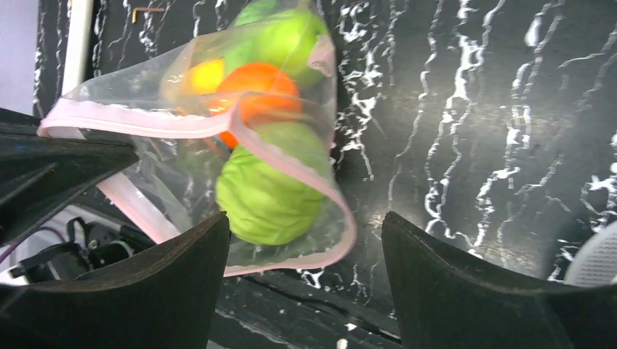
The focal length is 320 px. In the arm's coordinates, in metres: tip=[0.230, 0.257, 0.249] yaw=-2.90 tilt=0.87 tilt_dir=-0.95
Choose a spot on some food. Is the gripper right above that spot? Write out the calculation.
Food: at (271, 203)
Where the gripper would land: (385, 177)
Error right in the picture ≈ -0.046 m
Error up in the picture ≈ -0.004 m
Picture right, in the arm's axes = (cos(yaw), sin(yaw)) = (cos(-2.90), sin(-2.90)) = (-0.971, -0.239)
Picture up, in the arm's axes = (-sin(yaw), cos(yaw)) = (0.239, -0.971)
Move = error right * picture right + error up * picture up = -0.046 * (-0.971, -0.239) + (-0.004) * (0.239, -0.971) = (0.044, 0.015) m
Goal = tip + move = (0.230, 0.257) + (0.044, 0.015) = (0.274, 0.272) m
Length of the move = sqrt(0.044^2 + 0.015^2) = 0.046 m
Lined up (within 0.02 m)? 0.046 >= 0.02, so no
